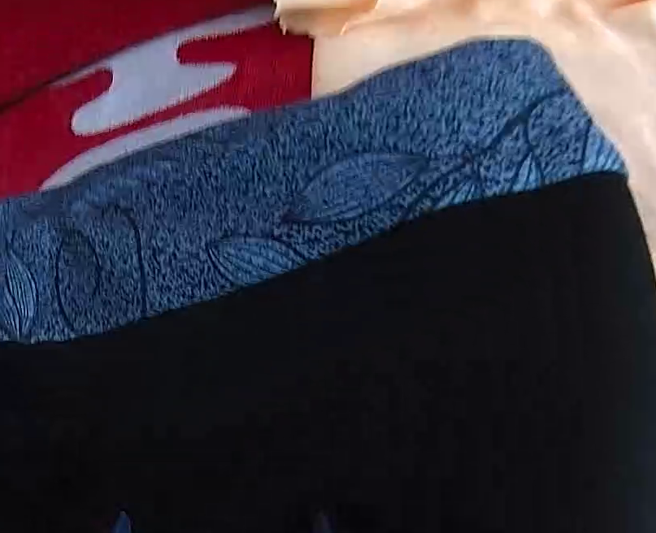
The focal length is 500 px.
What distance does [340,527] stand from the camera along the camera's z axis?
0.315 feet

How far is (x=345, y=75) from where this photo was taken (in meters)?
0.209

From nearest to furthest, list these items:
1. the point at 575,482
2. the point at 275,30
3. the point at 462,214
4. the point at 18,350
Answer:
the point at 575,482 → the point at 462,214 → the point at 18,350 → the point at 275,30

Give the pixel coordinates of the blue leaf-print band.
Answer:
(313,197)

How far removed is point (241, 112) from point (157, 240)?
0.098m

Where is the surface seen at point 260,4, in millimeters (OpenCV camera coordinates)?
(-27, -143, 242)

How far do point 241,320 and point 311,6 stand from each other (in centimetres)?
15.7

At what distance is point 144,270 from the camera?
0.488ft

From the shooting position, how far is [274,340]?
0.133 m

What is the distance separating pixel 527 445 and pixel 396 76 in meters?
0.103

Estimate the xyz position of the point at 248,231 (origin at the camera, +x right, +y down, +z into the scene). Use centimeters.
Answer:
(-2.2, -1.0, 14.3)

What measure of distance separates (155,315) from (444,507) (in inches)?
3.88

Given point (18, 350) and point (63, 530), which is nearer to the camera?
point (63, 530)

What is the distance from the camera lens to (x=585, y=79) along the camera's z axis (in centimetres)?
18.4

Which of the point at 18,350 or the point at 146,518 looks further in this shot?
the point at 18,350

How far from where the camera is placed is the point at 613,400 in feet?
0.347

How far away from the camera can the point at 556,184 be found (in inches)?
4.92

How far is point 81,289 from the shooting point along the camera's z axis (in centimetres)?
15.4
